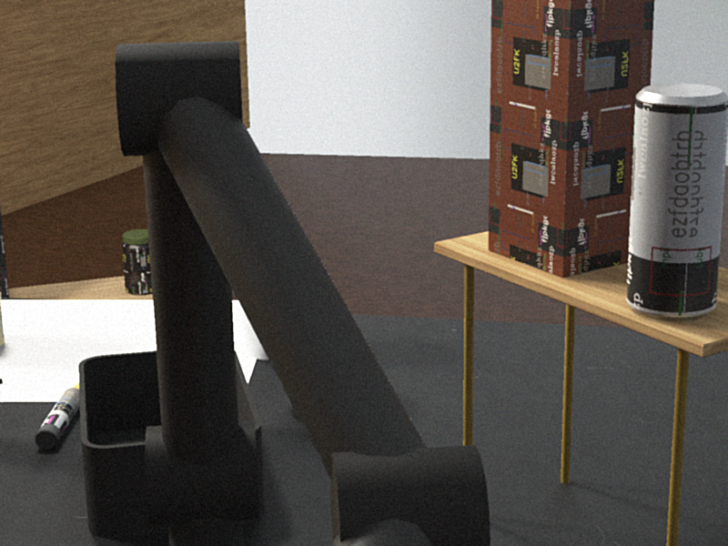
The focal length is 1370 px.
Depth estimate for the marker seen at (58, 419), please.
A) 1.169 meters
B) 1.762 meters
A) 1.169 meters
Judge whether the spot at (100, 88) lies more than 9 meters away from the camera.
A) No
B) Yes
A) No
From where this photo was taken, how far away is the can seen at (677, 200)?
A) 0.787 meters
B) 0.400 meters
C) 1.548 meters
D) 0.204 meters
A) 0.787 meters
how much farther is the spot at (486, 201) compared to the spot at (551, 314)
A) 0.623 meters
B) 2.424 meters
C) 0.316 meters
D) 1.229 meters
D) 1.229 meters
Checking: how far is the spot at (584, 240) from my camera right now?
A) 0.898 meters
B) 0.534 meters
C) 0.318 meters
A) 0.898 meters
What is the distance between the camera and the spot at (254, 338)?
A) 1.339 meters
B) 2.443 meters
A) 1.339 meters
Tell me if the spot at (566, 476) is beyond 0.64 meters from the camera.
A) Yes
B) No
A) Yes
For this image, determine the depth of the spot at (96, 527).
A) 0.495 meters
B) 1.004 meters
B) 1.004 meters
